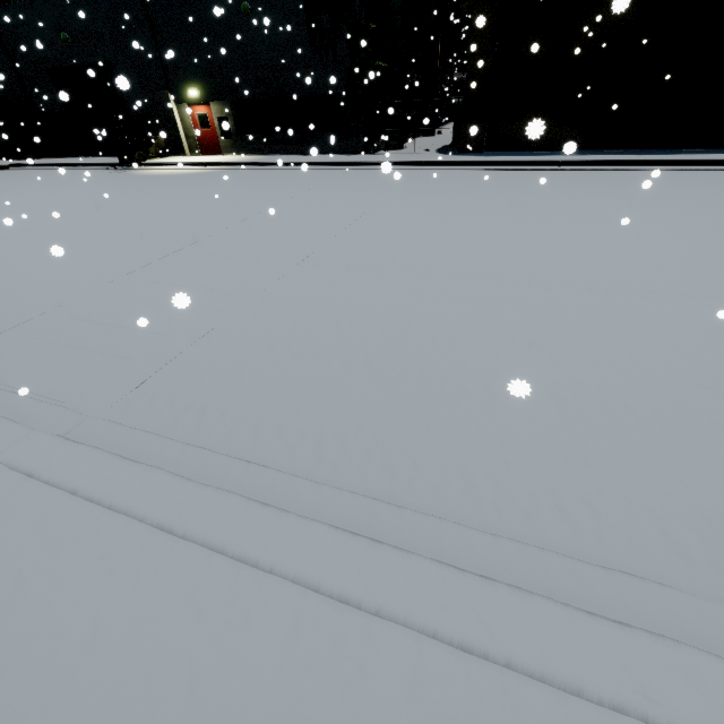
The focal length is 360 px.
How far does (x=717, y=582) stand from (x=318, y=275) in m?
5.77

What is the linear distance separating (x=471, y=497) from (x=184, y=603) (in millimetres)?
1945

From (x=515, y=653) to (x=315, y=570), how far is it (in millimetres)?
1062

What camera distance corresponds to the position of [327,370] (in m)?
4.05

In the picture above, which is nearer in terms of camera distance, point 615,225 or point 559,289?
point 559,289

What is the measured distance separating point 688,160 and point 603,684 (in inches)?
640

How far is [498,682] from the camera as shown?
5.39 feet

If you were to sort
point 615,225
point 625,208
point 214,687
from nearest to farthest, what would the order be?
point 214,687 < point 615,225 < point 625,208

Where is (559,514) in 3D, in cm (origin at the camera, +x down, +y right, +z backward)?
(107, 139, -255)

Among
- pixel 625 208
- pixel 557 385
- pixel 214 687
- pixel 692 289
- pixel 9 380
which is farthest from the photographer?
pixel 625 208

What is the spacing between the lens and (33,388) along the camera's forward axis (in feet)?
13.3

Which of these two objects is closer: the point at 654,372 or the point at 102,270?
the point at 654,372

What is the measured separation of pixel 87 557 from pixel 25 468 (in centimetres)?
112

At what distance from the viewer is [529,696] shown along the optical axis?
63.0 inches

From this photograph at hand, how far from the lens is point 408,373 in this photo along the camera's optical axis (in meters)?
3.91

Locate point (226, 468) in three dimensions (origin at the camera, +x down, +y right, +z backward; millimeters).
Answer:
(865, -1093, -2928)

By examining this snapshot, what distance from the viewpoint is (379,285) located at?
19.0ft

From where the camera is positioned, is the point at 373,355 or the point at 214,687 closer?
the point at 214,687

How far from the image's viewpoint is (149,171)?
60.0 feet

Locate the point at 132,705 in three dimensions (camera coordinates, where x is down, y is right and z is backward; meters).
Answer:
(1.56, -1.04, -1.64)

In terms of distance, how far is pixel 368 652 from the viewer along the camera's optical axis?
5.77ft

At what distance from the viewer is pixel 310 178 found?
14250 millimetres

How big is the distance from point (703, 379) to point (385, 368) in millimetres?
3165
